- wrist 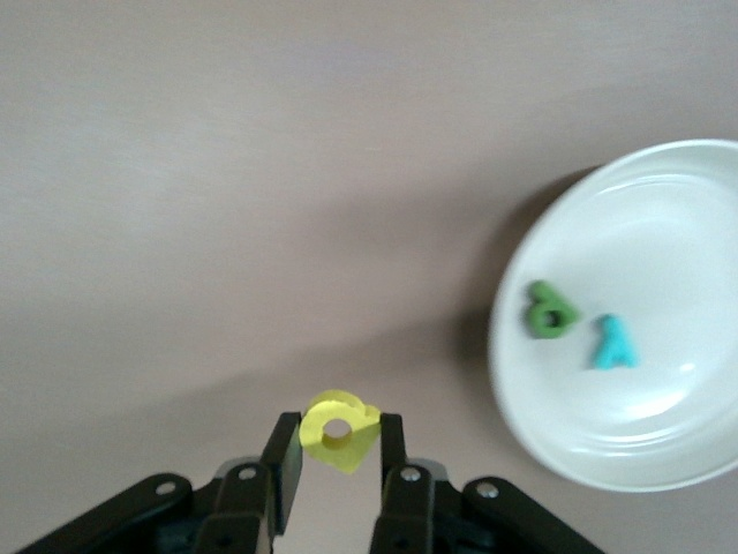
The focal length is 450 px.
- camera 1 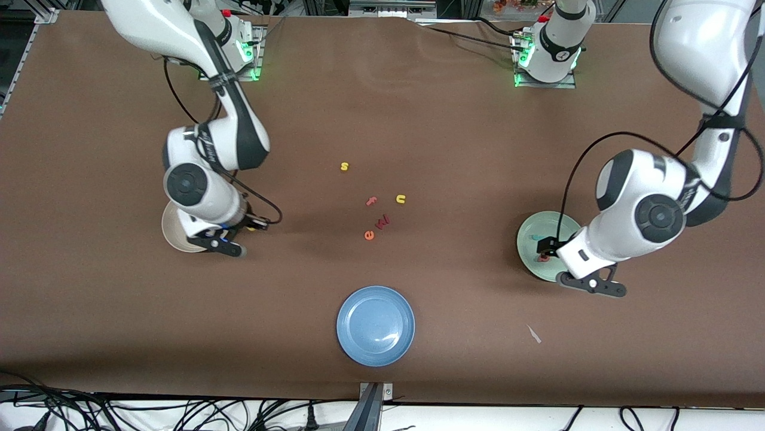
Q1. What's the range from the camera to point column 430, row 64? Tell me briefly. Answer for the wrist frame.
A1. Depth: 225 millimeters.

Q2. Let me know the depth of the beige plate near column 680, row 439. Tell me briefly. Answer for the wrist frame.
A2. 272 millimeters from the camera.

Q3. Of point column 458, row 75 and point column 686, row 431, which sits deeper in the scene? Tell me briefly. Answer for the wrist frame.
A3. Point column 686, row 431 is deeper.

